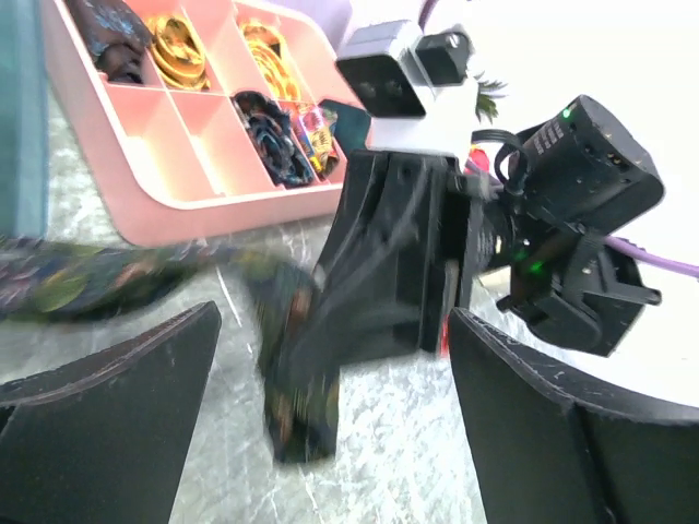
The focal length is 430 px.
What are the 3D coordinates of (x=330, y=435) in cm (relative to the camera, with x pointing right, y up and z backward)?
(-0.8, -8.2, -20.4)

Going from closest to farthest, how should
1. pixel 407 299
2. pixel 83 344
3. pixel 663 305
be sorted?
1. pixel 407 299
2. pixel 83 344
3. pixel 663 305

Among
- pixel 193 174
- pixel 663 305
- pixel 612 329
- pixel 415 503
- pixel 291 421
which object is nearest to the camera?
pixel 291 421

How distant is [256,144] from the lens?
15.47 inches

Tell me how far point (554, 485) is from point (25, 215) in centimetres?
27.6

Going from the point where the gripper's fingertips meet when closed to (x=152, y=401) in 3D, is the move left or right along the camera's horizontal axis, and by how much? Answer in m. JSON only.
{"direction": "left", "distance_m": 0.041}

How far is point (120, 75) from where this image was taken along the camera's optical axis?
0.324 m

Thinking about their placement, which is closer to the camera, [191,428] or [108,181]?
[191,428]

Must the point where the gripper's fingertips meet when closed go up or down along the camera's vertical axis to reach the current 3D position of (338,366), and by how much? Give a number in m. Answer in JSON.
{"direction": "down", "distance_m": 0.030}

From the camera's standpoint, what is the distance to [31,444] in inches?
2.50

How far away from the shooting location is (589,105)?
225mm

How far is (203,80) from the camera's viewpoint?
385 millimetres

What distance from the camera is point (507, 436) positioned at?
9.4 cm

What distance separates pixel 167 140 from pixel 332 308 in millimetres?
256

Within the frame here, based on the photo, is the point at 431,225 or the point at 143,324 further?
the point at 143,324

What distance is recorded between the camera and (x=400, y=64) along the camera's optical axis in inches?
7.38

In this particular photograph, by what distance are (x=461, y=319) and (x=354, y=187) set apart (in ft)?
0.332

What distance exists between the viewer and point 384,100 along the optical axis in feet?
0.695

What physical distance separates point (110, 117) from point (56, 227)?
0.313 ft

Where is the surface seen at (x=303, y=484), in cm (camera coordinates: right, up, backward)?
(-3.7, -17.9, -34.7)

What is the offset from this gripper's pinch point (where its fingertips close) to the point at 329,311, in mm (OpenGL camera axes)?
(-2, -3, -40)

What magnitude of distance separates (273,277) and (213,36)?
390mm

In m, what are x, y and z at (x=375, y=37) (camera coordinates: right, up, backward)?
(0.012, 0.105, -0.195)

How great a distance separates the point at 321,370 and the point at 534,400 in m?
0.127

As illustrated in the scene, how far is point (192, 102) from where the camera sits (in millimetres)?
371

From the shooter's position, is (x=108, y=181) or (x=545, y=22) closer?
(x=108, y=181)

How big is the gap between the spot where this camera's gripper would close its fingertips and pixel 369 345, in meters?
0.067
